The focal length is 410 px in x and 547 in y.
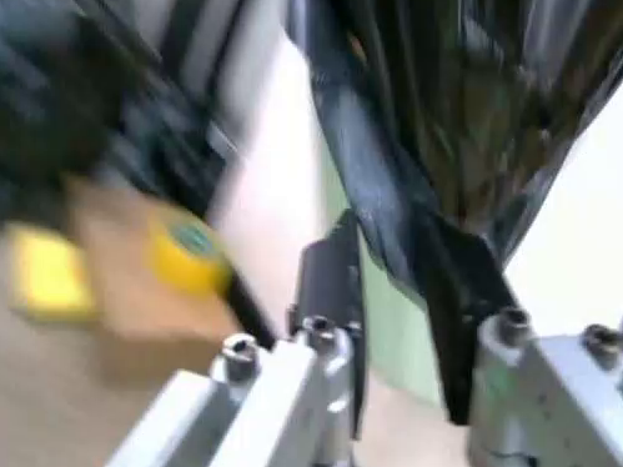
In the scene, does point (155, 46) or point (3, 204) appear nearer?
point (3, 204)

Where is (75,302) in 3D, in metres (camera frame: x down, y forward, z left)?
(0.066, 0.538, 0.299)

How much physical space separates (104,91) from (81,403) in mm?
320

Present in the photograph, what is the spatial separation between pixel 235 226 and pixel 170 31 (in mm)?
512

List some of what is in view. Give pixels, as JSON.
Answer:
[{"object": "yellow tape roll", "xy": [185, 251]}]

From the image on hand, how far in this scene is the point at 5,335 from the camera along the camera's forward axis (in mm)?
484

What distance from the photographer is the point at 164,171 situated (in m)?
0.94

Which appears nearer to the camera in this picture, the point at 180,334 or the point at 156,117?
the point at 180,334

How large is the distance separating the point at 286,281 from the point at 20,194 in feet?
1.28

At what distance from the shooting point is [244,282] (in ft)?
2.58

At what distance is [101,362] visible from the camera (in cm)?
52.4

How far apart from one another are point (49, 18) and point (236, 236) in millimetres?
408

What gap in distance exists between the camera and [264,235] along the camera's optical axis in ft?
2.51

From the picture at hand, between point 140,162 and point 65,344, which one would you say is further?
point 140,162

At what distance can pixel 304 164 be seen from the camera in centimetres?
71.2

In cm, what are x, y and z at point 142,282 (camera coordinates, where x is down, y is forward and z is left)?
(5.2, 58.7, 23.5)

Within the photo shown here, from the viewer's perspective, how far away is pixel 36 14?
50.6cm

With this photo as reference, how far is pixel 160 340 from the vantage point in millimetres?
528
